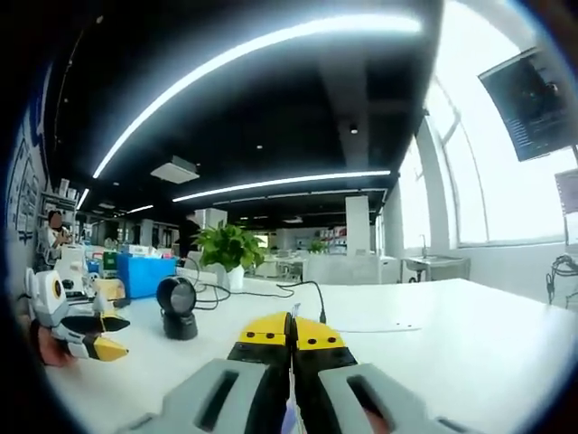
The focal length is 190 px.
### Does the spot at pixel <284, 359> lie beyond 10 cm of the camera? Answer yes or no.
no

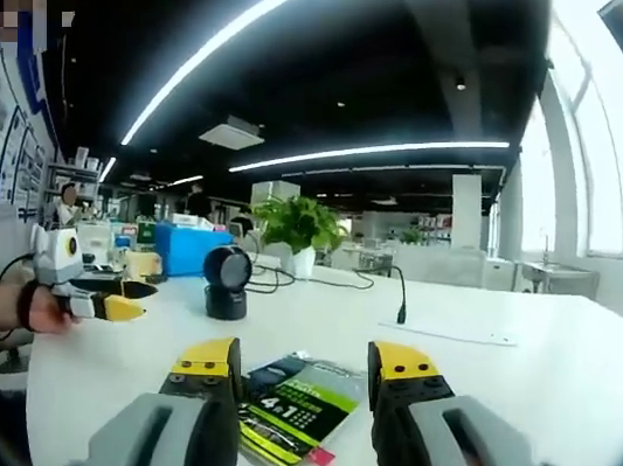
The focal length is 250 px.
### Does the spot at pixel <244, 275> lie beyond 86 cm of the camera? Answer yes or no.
no

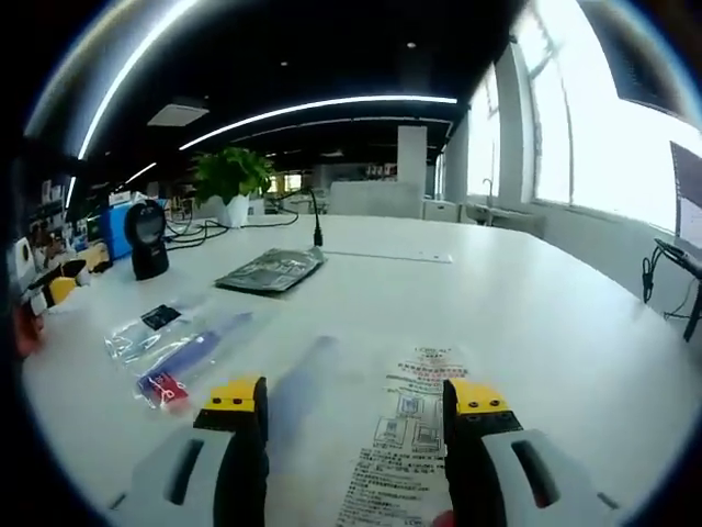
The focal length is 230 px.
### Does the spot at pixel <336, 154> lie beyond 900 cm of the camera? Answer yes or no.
no

